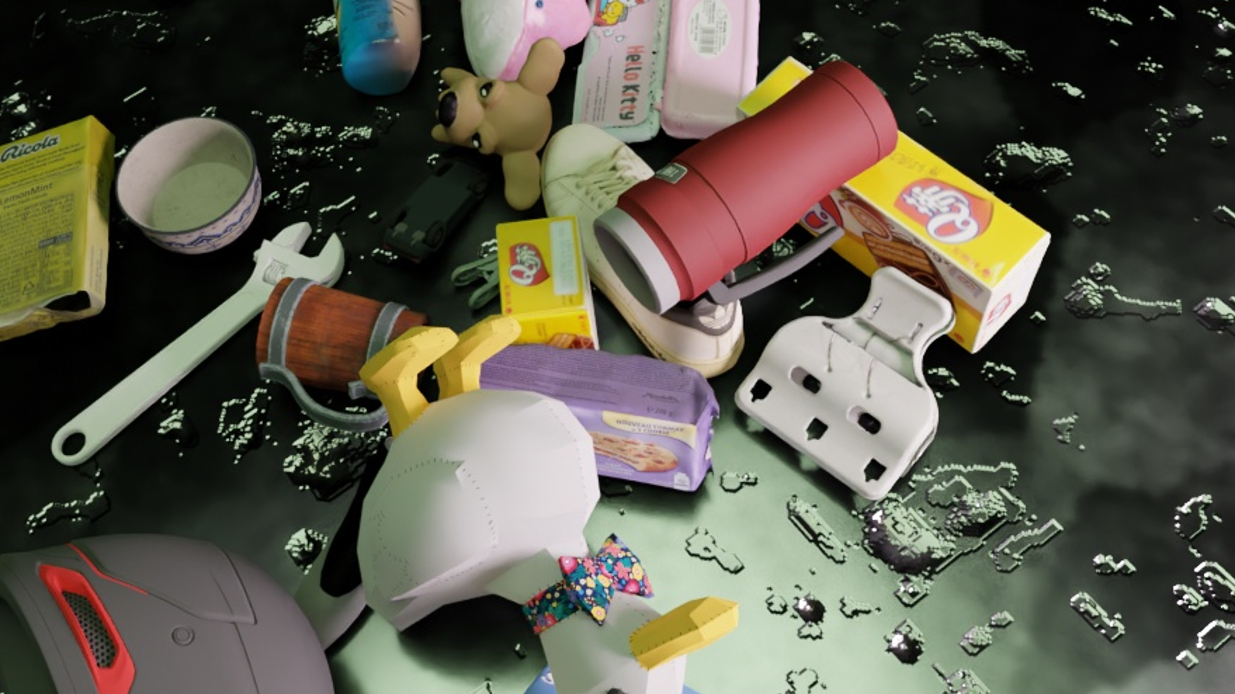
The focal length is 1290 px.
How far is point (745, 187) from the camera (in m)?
0.822
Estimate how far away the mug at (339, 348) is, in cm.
94.5
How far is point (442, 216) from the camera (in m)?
1.017
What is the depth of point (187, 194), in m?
1.027
